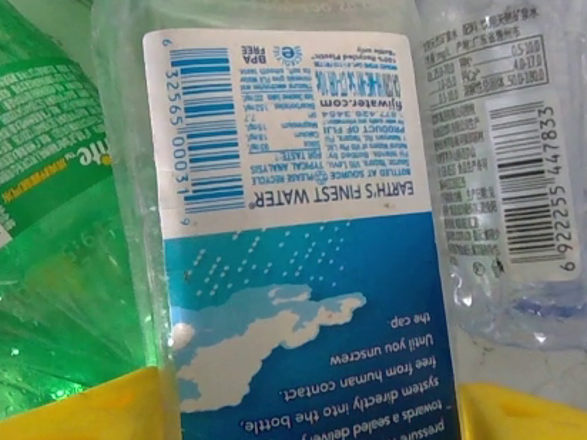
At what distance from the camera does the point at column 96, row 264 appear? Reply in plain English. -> The point at column 96, row 264 appears at a camera distance of 113mm.
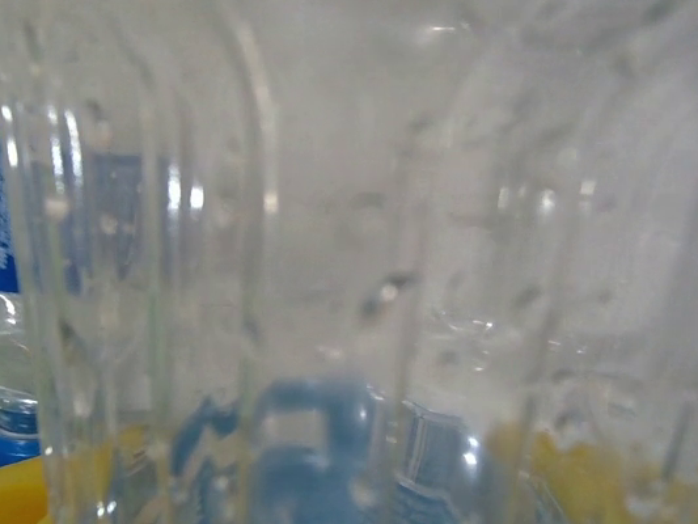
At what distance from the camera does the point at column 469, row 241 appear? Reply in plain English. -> The point at column 469, row 241 appears at a camera distance of 172mm.
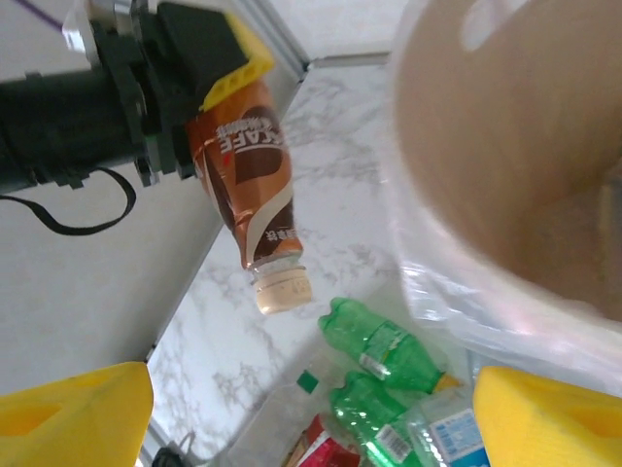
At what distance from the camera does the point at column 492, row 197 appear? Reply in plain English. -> The point at column 492, row 197 appears at a camera distance of 317mm.
